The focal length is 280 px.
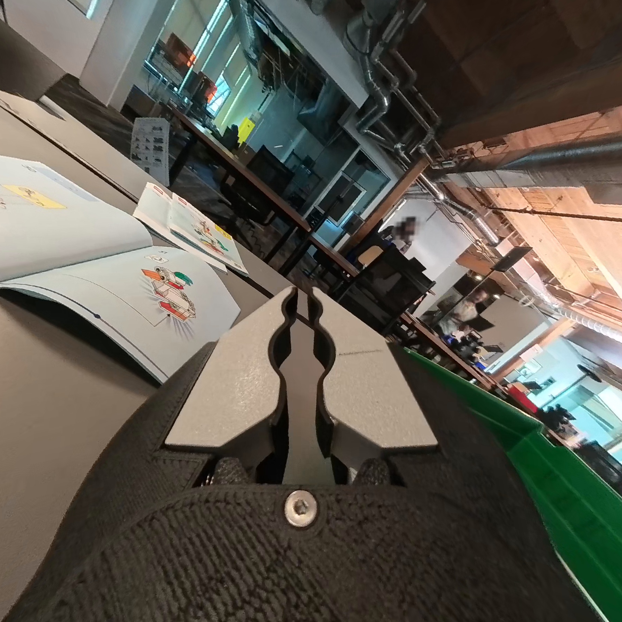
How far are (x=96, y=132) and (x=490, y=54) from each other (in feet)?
14.071

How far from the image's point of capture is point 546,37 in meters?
2.723

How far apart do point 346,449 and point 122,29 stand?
574.9cm

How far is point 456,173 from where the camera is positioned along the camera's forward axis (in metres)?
4.265

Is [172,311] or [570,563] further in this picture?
[570,563]

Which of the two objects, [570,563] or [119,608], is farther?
[570,563]

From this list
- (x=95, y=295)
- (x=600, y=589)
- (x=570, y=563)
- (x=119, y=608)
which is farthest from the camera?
(x=570, y=563)

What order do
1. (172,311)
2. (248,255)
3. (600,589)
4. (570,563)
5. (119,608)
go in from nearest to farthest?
(119,608)
(172,311)
(600,589)
(570,563)
(248,255)

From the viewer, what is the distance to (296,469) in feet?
0.651

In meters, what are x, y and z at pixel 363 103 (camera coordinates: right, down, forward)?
(0.796, -3.180, 4.374)

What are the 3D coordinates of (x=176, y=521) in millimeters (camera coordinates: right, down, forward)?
(-23, 37, 47)

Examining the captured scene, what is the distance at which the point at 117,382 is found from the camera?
154 mm

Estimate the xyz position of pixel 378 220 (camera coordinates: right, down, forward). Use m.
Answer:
(1.181, -1.583, 5.008)

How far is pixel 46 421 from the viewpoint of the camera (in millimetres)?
118

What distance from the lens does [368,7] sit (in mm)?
3147

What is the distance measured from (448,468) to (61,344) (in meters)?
0.188

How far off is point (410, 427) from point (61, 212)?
0.292 m

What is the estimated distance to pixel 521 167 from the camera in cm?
314.8

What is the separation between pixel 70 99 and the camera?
2.991 m

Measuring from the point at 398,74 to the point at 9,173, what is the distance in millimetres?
5249

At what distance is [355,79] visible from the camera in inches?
165.92

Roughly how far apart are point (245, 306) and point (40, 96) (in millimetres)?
434
